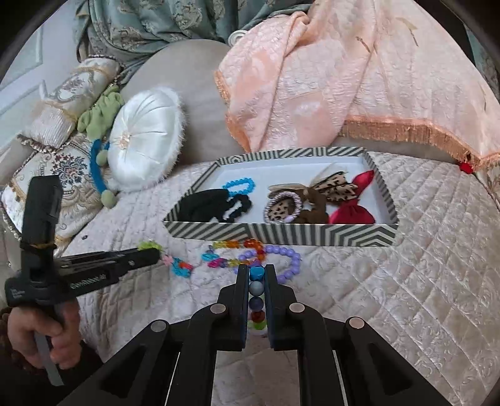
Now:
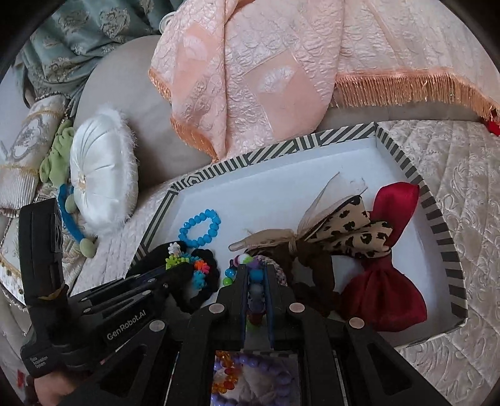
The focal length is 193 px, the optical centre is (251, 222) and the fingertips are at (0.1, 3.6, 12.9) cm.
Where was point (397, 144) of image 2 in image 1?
[376, 163]
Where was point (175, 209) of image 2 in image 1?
[214, 177]
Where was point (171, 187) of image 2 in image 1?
[216, 160]
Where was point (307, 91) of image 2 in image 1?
[326, 121]
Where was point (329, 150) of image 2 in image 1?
[332, 159]
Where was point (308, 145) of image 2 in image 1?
[319, 153]
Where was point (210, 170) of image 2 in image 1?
[250, 156]
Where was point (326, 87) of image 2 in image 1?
[338, 121]
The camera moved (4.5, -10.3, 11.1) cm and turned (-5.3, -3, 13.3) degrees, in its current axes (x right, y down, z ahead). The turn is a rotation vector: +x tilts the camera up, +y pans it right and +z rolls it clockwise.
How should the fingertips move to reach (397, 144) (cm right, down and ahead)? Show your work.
Same point in image 1: (376, 163)
Lens distortion: too large to triangulate
Depth: about 13.8 cm
Right of the camera: about 14.4 cm
Down from the camera: about -7.7 cm
Offset = (right, down, depth) - fingertips = (14.4, -7.7, 13.8) - (0.1, 3.6, 12.9) = (14.3, -11.3, 0.9) cm
If I closed now, would that point be between the fingertips? no
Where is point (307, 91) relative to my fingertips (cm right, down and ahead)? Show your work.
Same point in image 1: (326, 121)
Lens distortion: too large to triangulate
Depth: about 22.5 cm
Right of the camera: about 8.0 cm
Down from the camera: about -19.0 cm
Offset = (right, down, depth) - fingertips = (8.0, -19.0, 22.5) - (0.1, 3.6, 12.9) = (7.9, -22.6, 9.6) cm
If I closed now, would that point be between the fingertips? no
